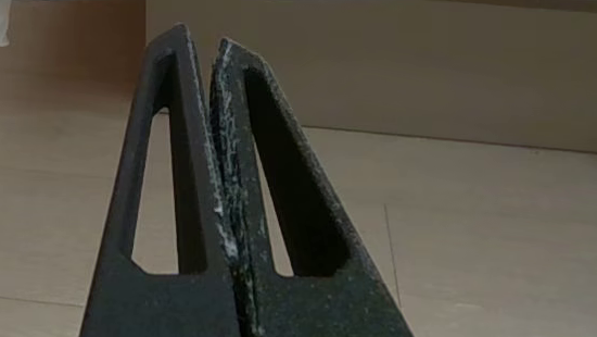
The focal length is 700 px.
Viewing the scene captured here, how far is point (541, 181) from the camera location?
1074 millimetres

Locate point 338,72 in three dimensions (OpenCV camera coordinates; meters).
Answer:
(0.049, -0.132, 0.985)

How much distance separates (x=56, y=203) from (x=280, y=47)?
14.30 inches

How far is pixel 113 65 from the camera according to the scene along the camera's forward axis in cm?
108.4

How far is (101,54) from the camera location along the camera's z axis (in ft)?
3.596

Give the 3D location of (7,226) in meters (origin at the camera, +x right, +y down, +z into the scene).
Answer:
(-0.373, 0.077, 0.863)

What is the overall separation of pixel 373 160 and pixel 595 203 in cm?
29.7

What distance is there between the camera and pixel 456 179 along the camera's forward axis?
104.8cm

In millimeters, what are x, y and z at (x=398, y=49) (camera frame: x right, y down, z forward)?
(126, -157, 953)

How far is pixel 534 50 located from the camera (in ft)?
3.149

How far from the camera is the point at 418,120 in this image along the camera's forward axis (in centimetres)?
106.4

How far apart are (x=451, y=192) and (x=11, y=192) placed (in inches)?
23.51

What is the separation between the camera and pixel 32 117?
0.988 meters

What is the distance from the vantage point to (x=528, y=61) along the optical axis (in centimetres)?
97.5

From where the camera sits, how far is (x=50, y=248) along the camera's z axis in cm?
85.3
